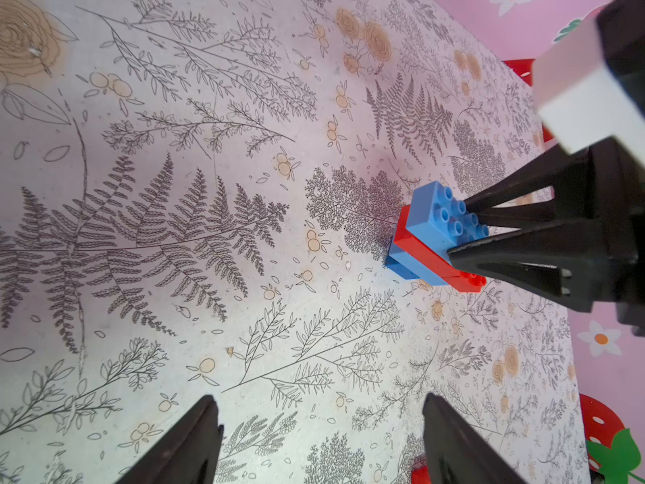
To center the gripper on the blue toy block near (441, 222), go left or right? right
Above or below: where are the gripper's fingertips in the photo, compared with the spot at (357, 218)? below
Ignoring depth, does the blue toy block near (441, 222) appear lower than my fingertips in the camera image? no
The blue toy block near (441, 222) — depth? 171mm
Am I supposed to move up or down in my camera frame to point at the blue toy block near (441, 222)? up
